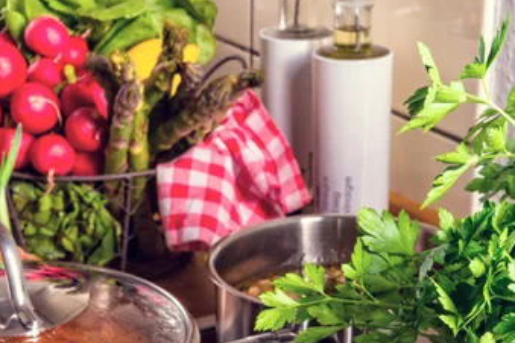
Measured from the camera, the asparagus spear at (151, 102) is 1.51 m away.
The red and white checkered cloth at (230, 179) is at a depth of 1.49 m.
